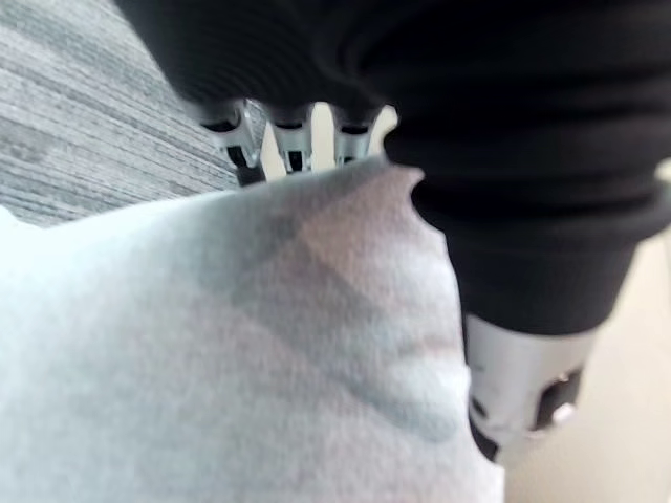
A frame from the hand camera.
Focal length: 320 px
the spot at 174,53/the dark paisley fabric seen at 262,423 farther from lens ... not in the image
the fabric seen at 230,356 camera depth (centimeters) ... 11.8
